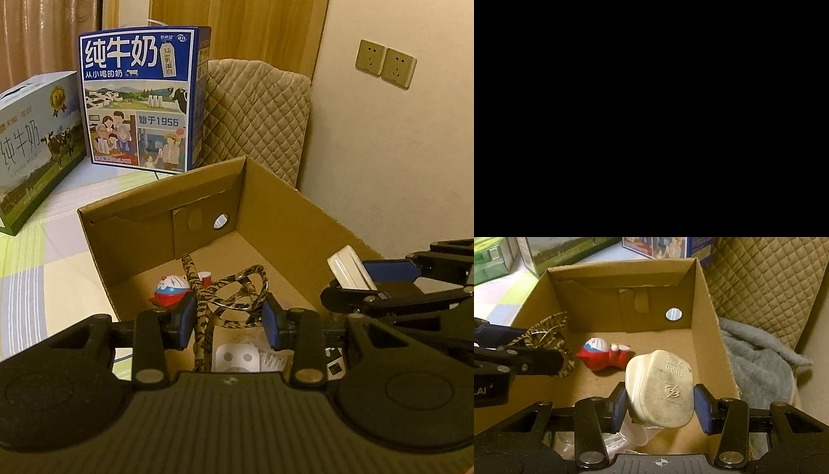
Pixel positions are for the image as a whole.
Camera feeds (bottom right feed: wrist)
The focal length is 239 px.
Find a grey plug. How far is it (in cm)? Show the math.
Location: (662, 388)
Edges: (659, 349), (659, 428)
Size in pixels = 428 - 349 = 79 px
True size: about 4.5 cm
Distance from the camera = focal length * true size / size in pixels = 239 * 4.5 / 79 = 13.6 cm
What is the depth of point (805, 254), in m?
0.53
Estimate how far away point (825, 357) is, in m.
0.64
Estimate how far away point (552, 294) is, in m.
0.32
